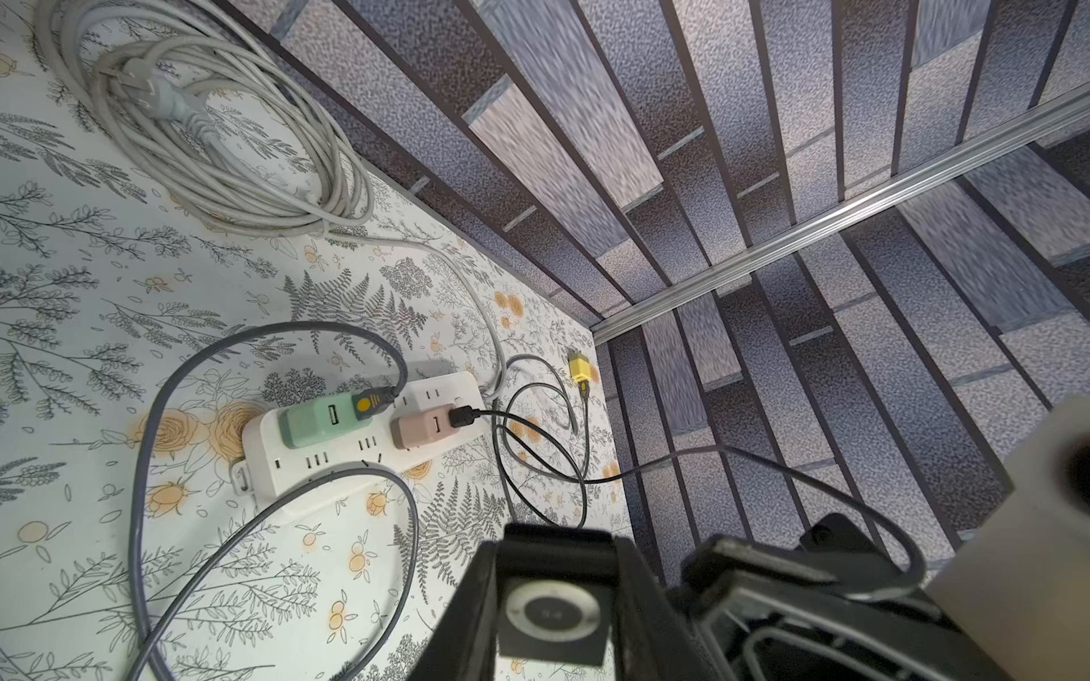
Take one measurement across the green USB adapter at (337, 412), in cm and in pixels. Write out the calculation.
Real span ≈ 2.6 cm
Edge pixels: (333, 395), (343, 434)
Span in the image = √((343 − 333)² + (434 − 395)²) = 40 px
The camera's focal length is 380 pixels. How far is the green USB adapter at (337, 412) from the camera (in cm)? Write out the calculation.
Distance from the camera = focal length × real span / span in the image = 380 × 2.6 / 40 = 24.7 cm
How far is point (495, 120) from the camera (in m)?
0.51
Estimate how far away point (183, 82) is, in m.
0.32
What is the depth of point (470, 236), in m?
0.66
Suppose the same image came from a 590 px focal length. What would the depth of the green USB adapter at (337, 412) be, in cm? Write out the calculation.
Distance from the camera = focal length × real span / span in the image = 590 × 2.6 / 40 = 38.4 cm
